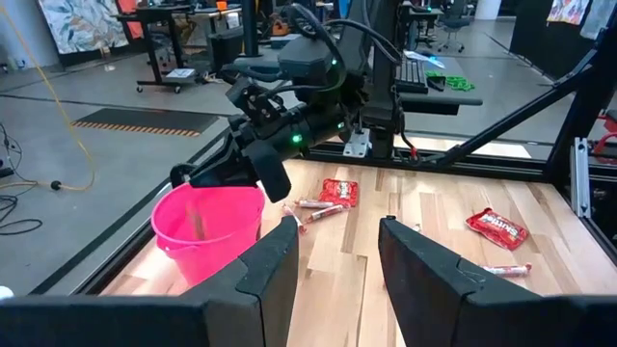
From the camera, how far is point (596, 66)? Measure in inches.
From where the picture was taken, point (596, 66) is about 20.6 inches away.
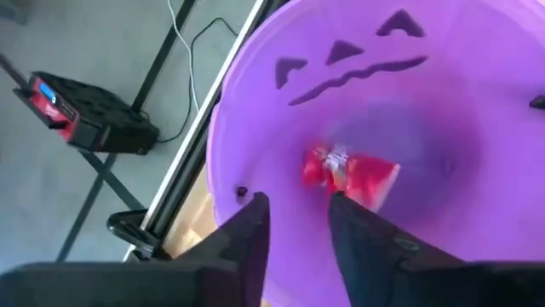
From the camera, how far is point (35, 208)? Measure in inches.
From where the picture was taken, point (35, 208) is about 75.1 inches away.
